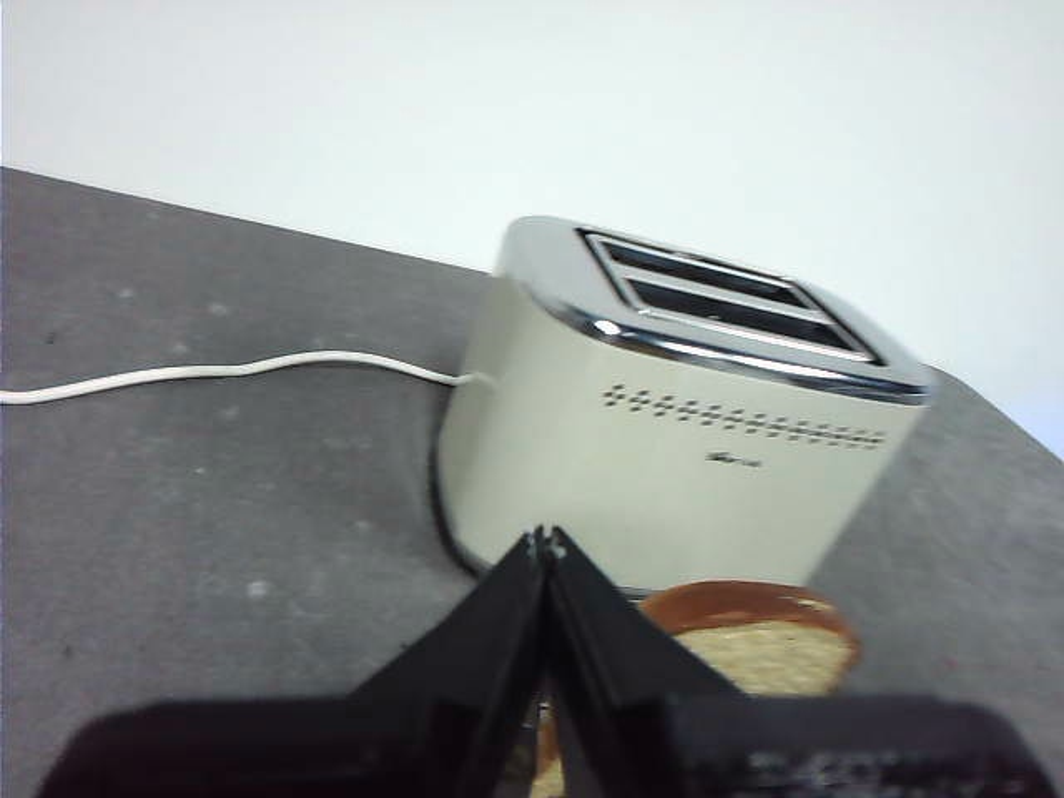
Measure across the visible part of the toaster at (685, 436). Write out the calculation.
Actual size ≈ 24.1 cm
Edge pixels: (466, 379), (872, 485)
Apparent size = √((872 - 466)² + (485 - 379)²) = 420 px
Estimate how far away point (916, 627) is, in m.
0.541
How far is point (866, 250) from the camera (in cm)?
91.2
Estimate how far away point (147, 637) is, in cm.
34.5
